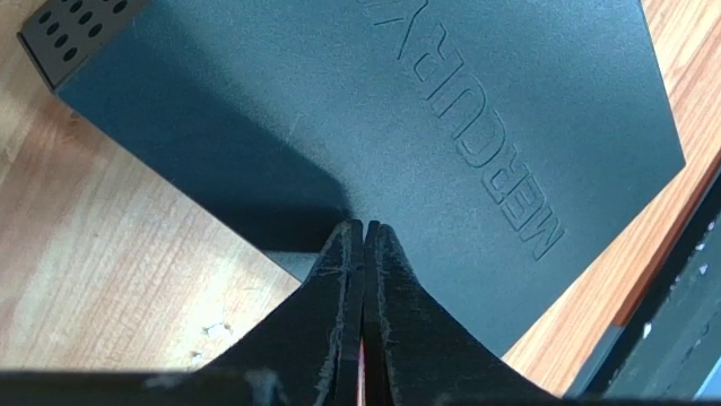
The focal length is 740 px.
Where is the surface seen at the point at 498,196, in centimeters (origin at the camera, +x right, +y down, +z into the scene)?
(3.2, -0.2, 17.2)

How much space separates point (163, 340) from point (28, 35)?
0.083m

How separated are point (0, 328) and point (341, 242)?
0.070 meters

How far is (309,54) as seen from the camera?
0.122m

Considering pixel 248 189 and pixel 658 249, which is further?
pixel 658 249

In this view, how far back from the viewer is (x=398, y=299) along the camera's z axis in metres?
0.104

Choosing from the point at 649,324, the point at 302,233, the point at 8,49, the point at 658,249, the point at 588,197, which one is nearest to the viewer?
the point at 8,49

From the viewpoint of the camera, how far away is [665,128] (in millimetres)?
199

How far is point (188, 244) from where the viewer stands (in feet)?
0.531

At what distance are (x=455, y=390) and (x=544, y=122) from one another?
4.12 inches

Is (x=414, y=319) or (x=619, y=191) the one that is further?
(x=619, y=191)

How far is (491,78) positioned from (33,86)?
87 mm

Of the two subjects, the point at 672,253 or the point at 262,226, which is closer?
the point at 262,226

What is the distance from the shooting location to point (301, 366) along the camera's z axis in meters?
0.080

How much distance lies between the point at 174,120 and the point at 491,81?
68 millimetres

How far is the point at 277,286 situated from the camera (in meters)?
0.186

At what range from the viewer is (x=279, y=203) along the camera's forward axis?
135 mm

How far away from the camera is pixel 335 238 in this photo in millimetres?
134

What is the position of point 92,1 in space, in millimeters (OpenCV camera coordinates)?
(-41, -30, 109)

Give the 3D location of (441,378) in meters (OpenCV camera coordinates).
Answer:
(0.008, 0.018, 0.078)

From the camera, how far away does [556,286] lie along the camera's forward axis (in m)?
0.209

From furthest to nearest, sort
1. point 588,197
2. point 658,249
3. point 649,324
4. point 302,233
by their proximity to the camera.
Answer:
point 649,324, point 658,249, point 588,197, point 302,233

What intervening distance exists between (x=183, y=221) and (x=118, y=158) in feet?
0.073
